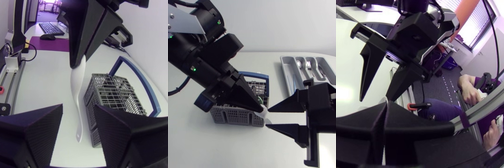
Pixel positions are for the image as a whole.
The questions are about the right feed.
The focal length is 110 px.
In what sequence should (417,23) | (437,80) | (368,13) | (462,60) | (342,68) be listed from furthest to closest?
(462,60) > (437,80) > (368,13) > (342,68) > (417,23)

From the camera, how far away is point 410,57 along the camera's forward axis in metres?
0.165

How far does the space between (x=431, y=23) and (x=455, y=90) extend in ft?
8.226

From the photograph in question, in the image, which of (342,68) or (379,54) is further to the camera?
(342,68)

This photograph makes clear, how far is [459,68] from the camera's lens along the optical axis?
12.318 feet

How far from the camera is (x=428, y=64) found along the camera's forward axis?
194.5 centimetres

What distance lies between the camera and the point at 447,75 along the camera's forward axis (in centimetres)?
269.5

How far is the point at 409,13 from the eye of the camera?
0.157 meters

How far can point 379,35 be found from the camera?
5.19 inches

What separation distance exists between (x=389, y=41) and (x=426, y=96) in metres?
1.610

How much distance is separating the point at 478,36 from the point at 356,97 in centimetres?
384.3

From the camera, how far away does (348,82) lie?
1.142ft

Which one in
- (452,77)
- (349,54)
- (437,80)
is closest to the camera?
(349,54)

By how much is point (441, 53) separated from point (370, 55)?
1.833 meters

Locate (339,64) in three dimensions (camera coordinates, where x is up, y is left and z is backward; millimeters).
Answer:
(83, 353, -361)

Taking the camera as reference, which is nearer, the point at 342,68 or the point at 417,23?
the point at 417,23

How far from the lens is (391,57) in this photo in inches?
6.37

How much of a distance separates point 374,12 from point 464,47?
2.938m

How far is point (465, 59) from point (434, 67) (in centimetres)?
186.9

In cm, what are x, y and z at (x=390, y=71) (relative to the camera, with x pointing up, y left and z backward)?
(6.7, 15.5, -52.9)

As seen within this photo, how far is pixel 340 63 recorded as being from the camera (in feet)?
1.201

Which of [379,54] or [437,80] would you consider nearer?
[379,54]

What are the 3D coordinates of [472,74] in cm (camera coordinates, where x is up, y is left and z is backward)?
(29.0, -177.1, -324.4)
